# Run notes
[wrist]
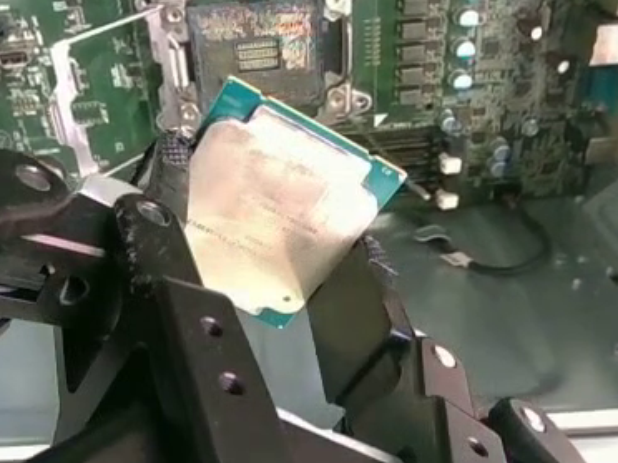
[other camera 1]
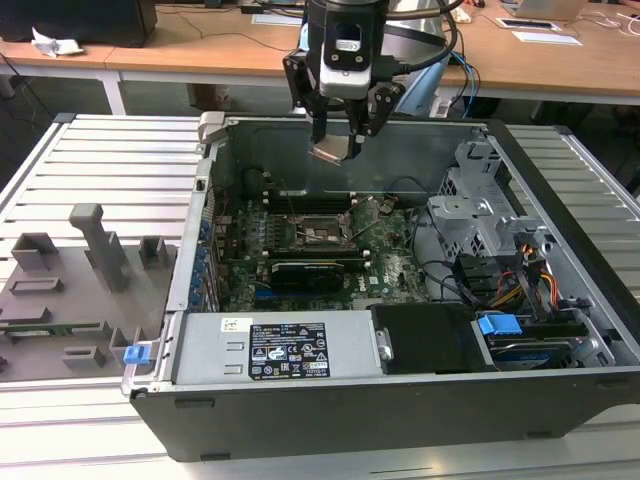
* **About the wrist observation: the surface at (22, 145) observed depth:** 0.31m
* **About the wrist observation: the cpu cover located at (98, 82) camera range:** 0.30m
